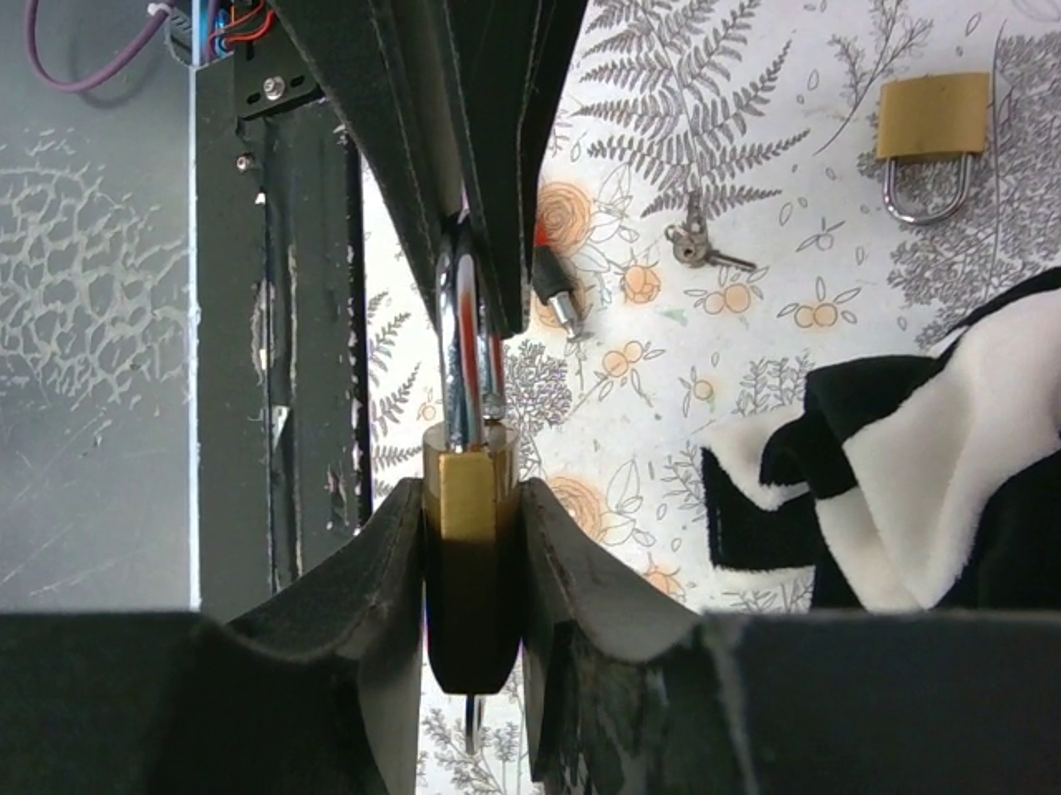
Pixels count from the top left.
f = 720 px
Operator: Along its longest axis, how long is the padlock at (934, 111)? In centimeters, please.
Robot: 5.6 centimeters
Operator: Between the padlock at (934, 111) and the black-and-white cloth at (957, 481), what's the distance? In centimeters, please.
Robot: 15.9 centimeters
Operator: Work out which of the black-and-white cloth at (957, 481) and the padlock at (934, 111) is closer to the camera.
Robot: The black-and-white cloth
